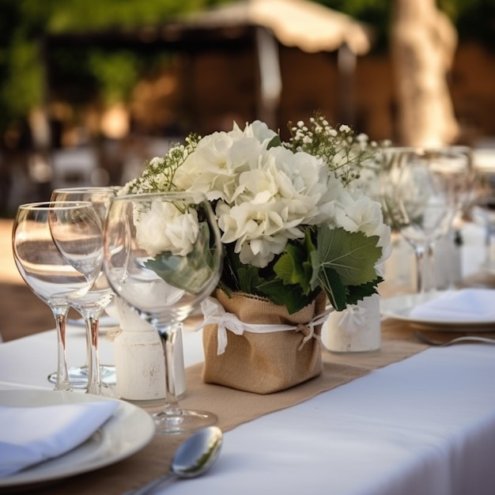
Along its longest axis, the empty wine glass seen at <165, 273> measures 0.21 m.
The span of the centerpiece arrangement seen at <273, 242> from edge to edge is 0.26 m.
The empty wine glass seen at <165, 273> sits 1.25 m from the camera.
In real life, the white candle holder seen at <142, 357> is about 0.11 m long.
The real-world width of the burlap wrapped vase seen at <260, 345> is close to 0.12 m.
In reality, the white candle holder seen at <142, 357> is 0.07 m wide.
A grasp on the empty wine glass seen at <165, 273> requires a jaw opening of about 0.10 m.
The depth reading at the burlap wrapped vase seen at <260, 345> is 1.42 m.
